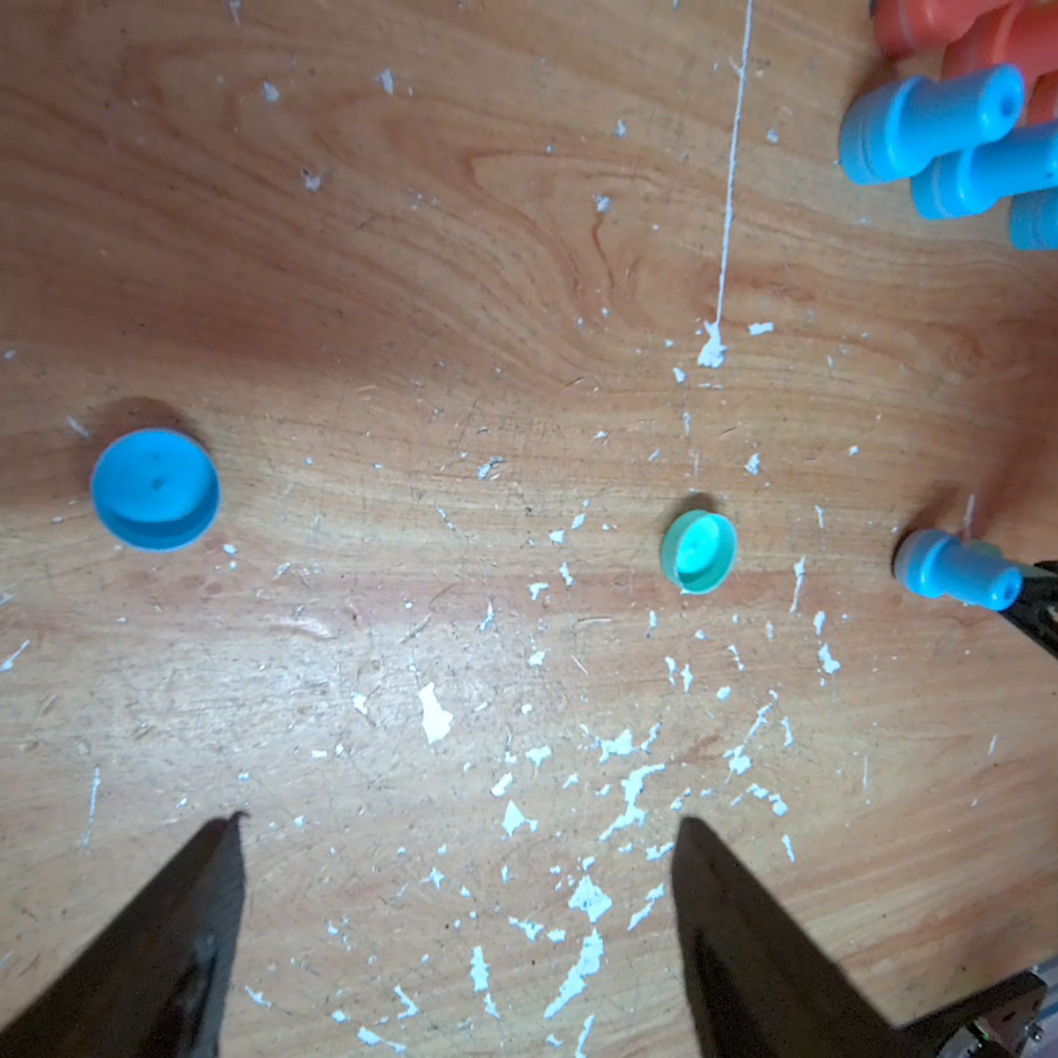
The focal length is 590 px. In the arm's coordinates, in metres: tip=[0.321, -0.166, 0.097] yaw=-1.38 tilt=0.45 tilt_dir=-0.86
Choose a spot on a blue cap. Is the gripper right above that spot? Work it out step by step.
Blue cap: at (156, 475)
Where the gripper would land: (341, 636)
Error right in the image ≈ -0.042 m
Error up in the image ≈ 0.047 m
Image right, in the arm's axes = (cos(yaw), sin(yaw)) = (cos(-1.38), sin(-1.38)) = (0.190, -0.982)
Image up, in the arm's axes = (-sin(yaw), cos(yaw)) = (0.982, 0.190)
Move = error right · image right + error up · image up = -0.042 · (0.190, -0.982) + 0.047 · (0.982, 0.190) = (0.038, 0.050) m
New position = tip + move = (0.321, -0.166) + (0.038, 0.050) = (0.359, -0.116) m
Length of the move = √(0.038² + 0.050²) = 0.063 m
Lined up (within 0.02 m)? 0.063 ≥ 0.02, so no
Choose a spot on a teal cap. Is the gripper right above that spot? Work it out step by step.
Teal cap: at (697, 553)
Where the gripper would land: (341, 636)
Error right in the image ≈ 0.125 m
Error up in the image ≈ 0.008 m
Image right, in the arm's axes = (cos(yaw), sin(yaw)) = (cos(-1.38), sin(-1.38)) = (0.190, -0.982)
Image up, in the arm's axes = (-sin(yaw), cos(yaw)) = (0.982, 0.190)
Move = error right · image right + error up · image up = 0.125 · (0.190, -0.982) + 0.008 · (0.982, 0.190) = (0.032, -0.121) m
New position = tip + move = (0.321, -0.166) + (0.032, -0.121) = (0.353, -0.287) m
Length of the move = √(0.032² + (-0.121)²) = 0.125 m
Lined up (within 0.02 m)? 0.125 ≥ 0.02, so no
